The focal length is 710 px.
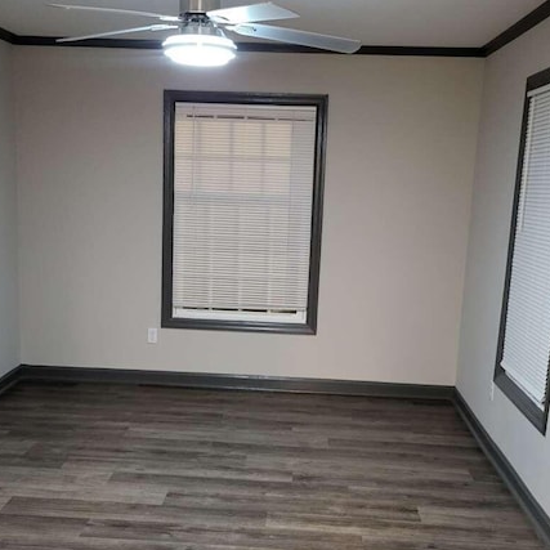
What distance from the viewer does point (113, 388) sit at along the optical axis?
17.0 feet

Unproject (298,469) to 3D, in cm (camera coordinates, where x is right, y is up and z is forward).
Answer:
(13, -106, 384)

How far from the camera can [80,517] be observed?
3.17m

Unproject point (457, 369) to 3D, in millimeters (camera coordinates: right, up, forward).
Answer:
(1321, -682, 5180)

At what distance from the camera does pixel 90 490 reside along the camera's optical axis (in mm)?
3460

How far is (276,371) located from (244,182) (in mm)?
1406

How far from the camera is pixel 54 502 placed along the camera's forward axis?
10.8 ft

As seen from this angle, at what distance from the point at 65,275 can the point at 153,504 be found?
94.8 inches

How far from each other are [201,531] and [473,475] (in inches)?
63.5

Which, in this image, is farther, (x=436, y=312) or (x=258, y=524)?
(x=436, y=312)

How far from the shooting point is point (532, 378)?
358 cm

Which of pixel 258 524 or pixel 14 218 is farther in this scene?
pixel 14 218

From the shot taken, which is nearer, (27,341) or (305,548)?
(305,548)

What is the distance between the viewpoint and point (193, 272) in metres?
5.25

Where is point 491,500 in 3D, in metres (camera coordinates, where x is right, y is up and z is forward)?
(1.09, -1.14, 3.57)

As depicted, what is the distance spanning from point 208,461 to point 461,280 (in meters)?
2.34

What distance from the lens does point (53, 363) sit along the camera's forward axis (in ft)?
17.5

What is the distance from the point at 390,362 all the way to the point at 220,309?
131 centimetres

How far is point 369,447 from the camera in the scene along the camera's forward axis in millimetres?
4239

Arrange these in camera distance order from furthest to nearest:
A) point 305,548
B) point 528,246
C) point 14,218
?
point 14,218
point 528,246
point 305,548

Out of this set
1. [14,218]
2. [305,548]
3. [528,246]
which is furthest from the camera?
[14,218]

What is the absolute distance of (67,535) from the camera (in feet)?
9.84

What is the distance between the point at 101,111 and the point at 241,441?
253cm
